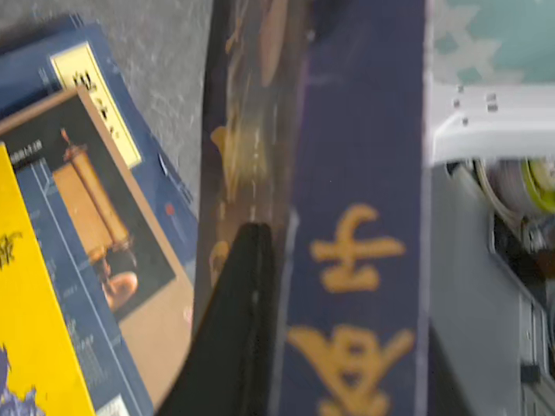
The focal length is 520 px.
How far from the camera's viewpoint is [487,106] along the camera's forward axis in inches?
18.18

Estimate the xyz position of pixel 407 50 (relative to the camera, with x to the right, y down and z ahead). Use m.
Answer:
(0.016, -0.019, 0.066)

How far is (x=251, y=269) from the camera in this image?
0.085 meters

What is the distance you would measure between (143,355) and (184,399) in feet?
0.975

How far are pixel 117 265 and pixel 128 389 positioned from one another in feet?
0.226

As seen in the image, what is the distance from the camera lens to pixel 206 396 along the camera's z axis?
0.231 feet

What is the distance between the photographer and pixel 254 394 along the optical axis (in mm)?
71

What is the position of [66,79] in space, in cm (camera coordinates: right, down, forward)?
(-15.0, -8.5, 34.7)

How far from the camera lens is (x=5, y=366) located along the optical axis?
11.31 inches

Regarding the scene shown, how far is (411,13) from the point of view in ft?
0.215

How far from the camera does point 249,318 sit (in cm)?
7.9

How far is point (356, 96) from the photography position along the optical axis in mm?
65

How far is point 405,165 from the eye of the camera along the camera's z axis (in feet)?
0.217

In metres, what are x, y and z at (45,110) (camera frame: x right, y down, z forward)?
(-0.155, -0.061, 0.329)
